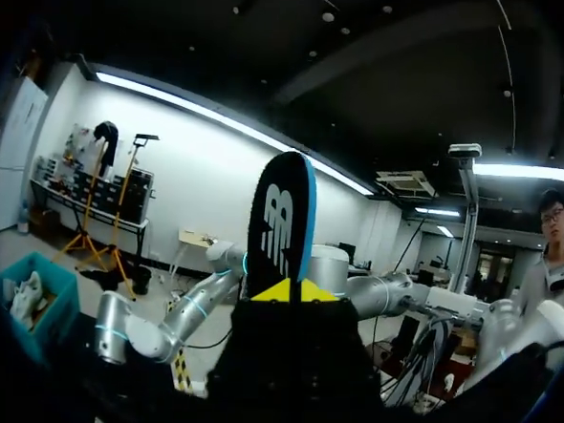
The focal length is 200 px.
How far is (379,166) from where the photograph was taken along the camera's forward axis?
4.043 m

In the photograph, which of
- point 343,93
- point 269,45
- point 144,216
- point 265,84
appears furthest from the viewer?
point 265,84

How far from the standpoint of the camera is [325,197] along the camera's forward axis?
4.207 m

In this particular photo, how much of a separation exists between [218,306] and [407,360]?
8.092 ft

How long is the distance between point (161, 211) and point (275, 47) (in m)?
2.883

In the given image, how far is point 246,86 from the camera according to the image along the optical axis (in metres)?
2.833

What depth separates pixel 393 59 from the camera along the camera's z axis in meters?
1.575

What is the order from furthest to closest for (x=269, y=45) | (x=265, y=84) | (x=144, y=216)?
(x=265, y=84) → (x=144, y=216) → (x=269, y=45)

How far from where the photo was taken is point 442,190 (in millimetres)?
3559

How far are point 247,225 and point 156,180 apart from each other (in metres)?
1.689

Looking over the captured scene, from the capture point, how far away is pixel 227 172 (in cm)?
317.7

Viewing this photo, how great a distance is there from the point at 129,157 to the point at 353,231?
192.33 inches

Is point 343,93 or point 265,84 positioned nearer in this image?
point 343,93

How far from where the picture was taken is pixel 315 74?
1.998m

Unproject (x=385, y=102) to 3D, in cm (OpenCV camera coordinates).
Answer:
(153.2, -163.7, 240.2)

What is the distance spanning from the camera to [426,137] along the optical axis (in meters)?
2.684

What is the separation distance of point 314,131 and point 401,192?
2416 millimetres

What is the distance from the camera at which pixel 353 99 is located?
8.692 feet

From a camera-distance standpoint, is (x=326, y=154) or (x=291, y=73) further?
(x=326, y=154)

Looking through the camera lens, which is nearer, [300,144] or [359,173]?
[300,144]

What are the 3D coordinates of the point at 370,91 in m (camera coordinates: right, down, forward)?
(1.248, -1.735, 2.313)

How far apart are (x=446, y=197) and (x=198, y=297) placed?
5.073m

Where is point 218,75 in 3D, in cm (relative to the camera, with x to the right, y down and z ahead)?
(-105.7, -217.2, 259.2)
